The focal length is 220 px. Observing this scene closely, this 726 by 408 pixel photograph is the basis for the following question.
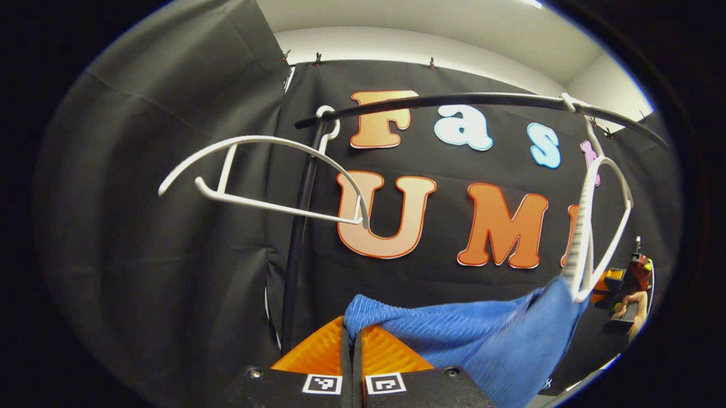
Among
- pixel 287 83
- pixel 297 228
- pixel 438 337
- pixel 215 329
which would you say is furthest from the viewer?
pixel 287 83

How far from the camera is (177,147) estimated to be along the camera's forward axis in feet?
1.167

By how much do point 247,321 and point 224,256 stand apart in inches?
12.13

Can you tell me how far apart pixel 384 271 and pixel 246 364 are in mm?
710

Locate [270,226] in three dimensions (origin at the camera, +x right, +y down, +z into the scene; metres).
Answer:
(-0.334, 0.088, 0.725)

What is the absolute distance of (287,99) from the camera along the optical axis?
0.853 metres

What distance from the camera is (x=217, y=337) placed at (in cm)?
44.7

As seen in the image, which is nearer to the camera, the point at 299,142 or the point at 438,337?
the point at 438,337

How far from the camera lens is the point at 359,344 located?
0.097 m

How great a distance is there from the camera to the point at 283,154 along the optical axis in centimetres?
77.6

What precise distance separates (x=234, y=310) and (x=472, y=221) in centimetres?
87.5

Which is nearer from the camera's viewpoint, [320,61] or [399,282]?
[399,282]

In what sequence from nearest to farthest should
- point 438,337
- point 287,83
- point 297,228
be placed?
point 438,337
point 297,228
point 287,83

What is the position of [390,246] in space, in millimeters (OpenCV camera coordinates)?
(90, 157, 694)

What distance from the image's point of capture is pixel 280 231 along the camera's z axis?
0.721 m

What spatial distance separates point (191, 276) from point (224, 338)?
29.4cm

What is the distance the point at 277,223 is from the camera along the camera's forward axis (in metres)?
0.725

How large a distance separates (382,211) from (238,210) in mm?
482

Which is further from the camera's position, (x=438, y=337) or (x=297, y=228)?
(x=297, y=228)

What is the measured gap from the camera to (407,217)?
2.269ft

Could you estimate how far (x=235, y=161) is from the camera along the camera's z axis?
0.597 metres

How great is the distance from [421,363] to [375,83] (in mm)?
998

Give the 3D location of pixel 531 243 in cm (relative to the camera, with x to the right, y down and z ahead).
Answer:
(60.9, 15.0, 59.0)
